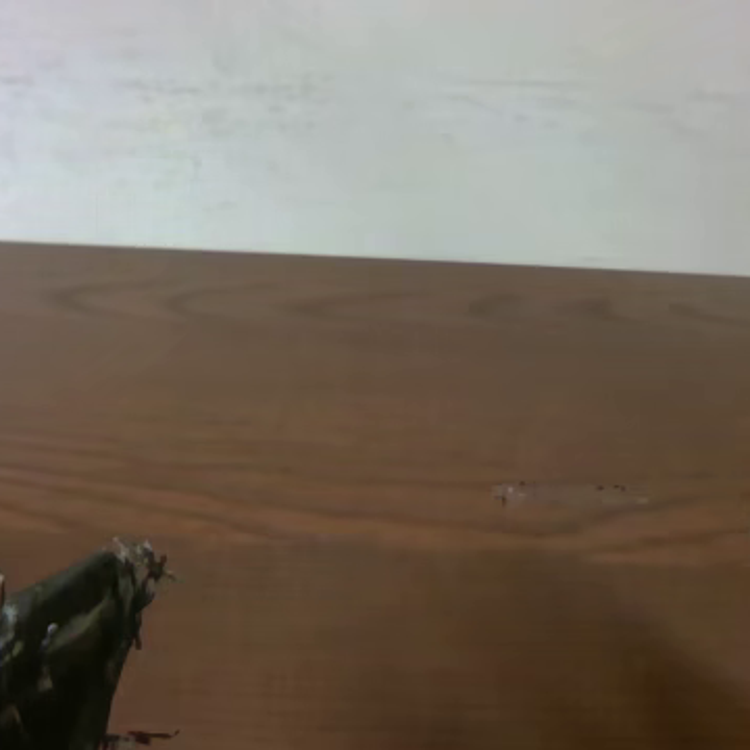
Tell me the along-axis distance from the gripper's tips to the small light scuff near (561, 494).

Roughly 22.8 centimetres ahead of the tips.

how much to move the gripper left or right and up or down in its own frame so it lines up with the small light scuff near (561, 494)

It's 5.0 centimetres to the right and 13.6 centimetres down.

